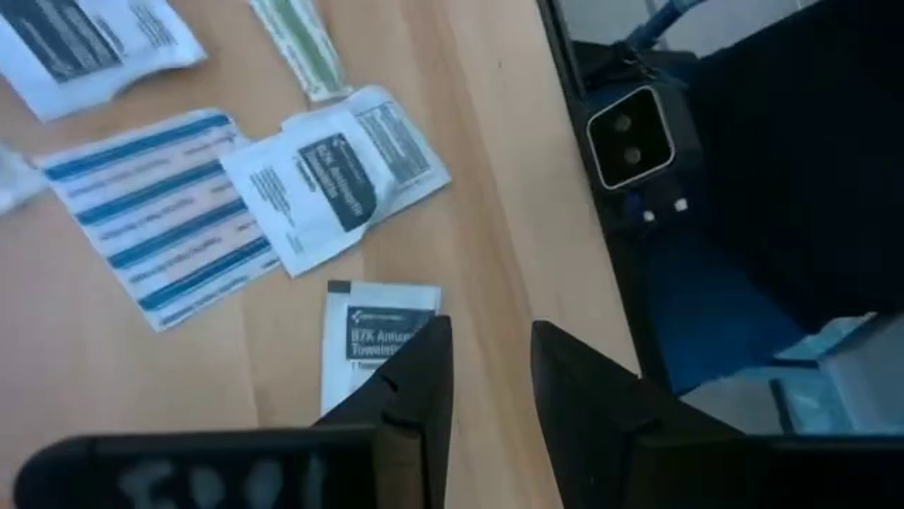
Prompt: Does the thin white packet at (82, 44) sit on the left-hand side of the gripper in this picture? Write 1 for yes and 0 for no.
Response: 1

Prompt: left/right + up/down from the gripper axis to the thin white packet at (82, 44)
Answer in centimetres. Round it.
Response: left 13, up 7

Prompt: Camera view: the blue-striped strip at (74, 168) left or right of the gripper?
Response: left

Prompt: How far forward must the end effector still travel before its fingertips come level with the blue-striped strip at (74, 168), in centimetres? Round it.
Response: 5

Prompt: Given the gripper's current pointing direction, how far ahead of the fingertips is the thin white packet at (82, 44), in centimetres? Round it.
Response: 7

